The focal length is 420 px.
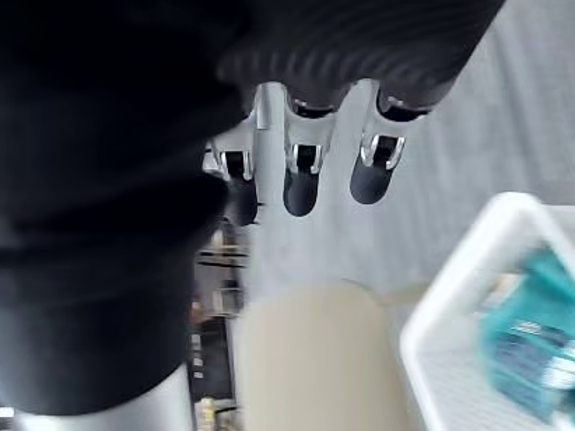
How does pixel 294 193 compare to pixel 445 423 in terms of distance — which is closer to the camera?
pixel 294 193

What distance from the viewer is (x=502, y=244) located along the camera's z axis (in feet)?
1.026

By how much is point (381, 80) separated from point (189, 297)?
0.055 m

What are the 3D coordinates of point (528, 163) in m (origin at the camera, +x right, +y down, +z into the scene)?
(0.540, -0.114, 0.980)

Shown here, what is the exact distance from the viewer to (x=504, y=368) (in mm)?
375

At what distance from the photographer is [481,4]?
0.229ft

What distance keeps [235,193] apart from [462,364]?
401mm

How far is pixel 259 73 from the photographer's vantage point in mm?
72

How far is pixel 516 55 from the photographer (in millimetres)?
1005

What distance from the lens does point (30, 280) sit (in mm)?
48

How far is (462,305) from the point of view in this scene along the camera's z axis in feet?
1.264

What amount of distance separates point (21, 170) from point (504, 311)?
38.0 centimetres

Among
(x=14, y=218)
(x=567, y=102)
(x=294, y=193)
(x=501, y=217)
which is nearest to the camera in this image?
(x=14, y=218)

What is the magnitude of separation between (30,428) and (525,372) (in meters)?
0.397

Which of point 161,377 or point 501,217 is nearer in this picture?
point 161,377

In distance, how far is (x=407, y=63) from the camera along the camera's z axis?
0.080 m

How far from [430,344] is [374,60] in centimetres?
43.0

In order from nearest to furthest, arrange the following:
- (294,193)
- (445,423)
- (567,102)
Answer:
1. (294,193)
2. (445,423)
3. (567,102)

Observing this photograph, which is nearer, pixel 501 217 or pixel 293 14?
pixel 293 14

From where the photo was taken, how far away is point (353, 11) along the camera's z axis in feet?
0.219

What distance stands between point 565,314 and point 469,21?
315 millimetres

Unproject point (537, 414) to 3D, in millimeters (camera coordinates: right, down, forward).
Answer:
(240, 191, 390)

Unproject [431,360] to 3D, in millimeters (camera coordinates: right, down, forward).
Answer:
(159, 161, 457)
